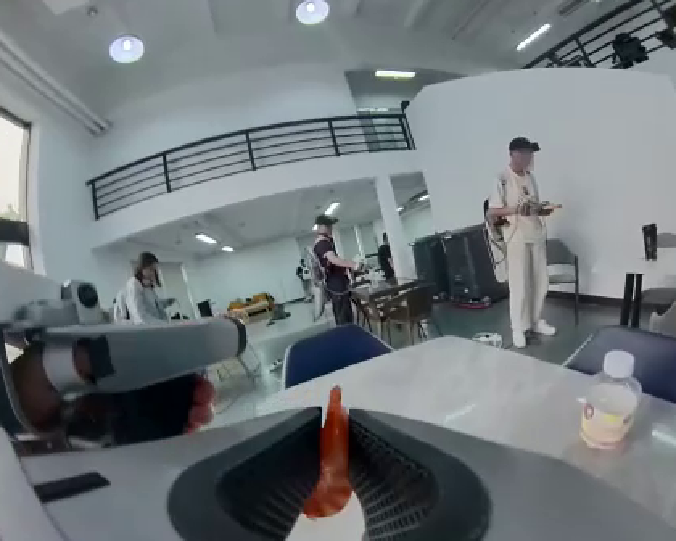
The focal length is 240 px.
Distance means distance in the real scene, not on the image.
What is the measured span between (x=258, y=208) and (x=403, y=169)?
8.641 feet

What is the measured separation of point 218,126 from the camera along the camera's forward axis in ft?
11.915

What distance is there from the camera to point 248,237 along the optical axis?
215.20 inches

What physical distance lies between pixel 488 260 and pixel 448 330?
1132mm

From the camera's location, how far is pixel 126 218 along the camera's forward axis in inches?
133.22

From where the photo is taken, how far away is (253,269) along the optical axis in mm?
5798

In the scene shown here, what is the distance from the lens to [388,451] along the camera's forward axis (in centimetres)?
6.8

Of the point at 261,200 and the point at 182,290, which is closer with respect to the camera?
the point at 261,200

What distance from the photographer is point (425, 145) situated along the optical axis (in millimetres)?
3772

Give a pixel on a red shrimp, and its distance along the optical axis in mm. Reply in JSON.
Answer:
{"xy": [330, 456], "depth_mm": 89}

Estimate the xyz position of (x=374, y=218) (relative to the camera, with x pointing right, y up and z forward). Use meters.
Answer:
(0.856, 1.253, 5.723)

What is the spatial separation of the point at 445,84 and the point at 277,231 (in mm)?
4278

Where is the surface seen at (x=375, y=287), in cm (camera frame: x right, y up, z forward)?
(40.3, -17.7, 255.9)

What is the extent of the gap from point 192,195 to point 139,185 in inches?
42.62

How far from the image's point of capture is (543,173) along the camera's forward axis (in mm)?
2066

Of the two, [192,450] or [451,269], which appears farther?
[451,269]

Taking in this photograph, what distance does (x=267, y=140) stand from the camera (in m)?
3.821

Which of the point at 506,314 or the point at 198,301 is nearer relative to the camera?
the point at 506,314
